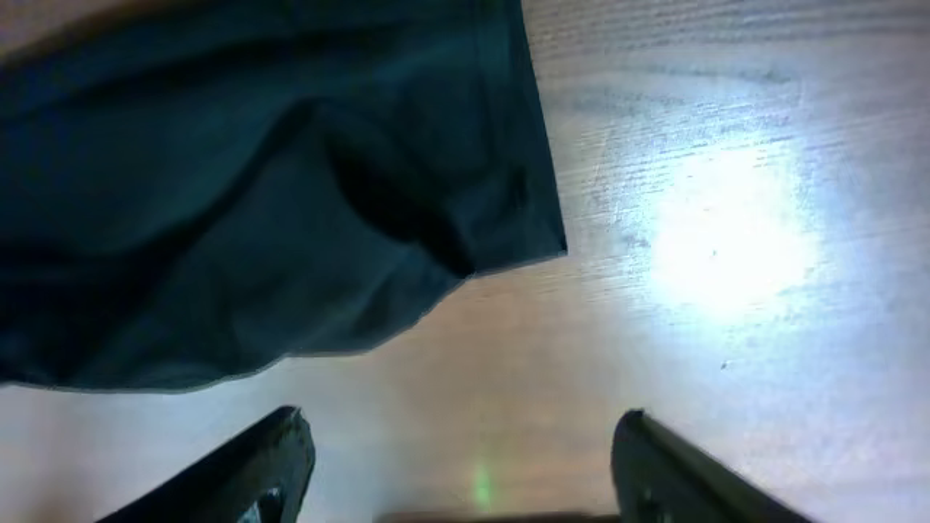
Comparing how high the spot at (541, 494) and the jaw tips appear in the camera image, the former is lower.
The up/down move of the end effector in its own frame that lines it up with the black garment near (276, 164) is 2.9 cm up.
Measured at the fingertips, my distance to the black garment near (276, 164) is 13.3 cm.
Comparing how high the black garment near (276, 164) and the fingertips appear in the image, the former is higher.
